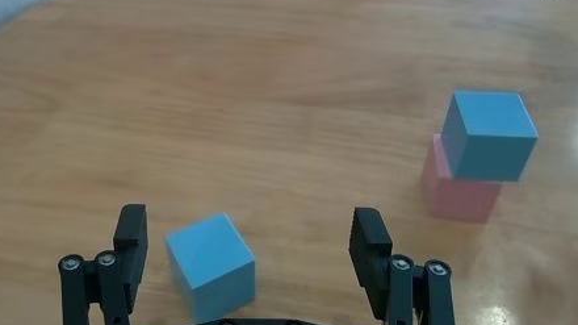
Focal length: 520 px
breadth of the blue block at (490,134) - 4cm.
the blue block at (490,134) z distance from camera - 23cm.
